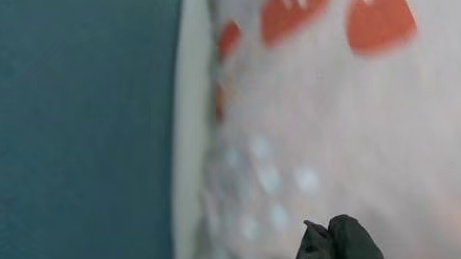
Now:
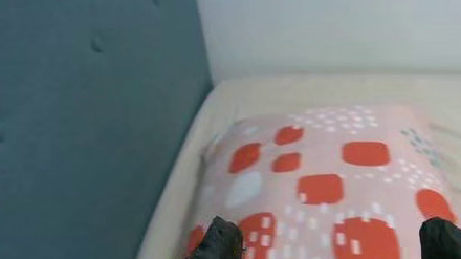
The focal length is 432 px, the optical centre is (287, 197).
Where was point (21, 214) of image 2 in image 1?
out of view
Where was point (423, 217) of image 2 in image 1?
out of view
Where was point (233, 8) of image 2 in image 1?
out of view
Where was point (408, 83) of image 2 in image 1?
out of view
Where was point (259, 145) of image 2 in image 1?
out of view
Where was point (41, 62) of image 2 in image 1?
out of view
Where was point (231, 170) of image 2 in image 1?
out of view
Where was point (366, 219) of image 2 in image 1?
out of view
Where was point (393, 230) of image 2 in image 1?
out of view
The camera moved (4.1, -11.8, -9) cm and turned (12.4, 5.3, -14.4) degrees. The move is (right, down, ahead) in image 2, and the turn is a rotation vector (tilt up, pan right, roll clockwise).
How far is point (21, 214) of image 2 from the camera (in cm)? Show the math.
Match in image 1: out of view, so can't triangulate
Depth by eye ≈ 38.9 cm
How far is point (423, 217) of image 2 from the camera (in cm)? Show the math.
Match in image 1: out of view, so can't triangulate
Depth by eye ≈ 42.7 cm
